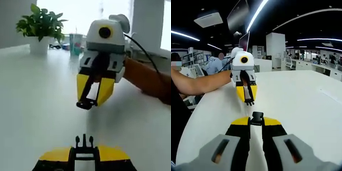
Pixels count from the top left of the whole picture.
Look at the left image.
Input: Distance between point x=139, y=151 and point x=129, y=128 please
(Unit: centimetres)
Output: Best guess: 5.5cm.
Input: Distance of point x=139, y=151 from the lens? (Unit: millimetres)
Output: Somewhere near 171mm.
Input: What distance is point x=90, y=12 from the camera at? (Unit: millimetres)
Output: 2130mm from the camera.
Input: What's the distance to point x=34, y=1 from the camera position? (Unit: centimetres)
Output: Its depth is about 197.3cm.
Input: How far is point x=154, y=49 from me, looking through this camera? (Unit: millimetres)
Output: Maybe 2202mm.
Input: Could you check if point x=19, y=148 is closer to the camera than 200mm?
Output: Yes.
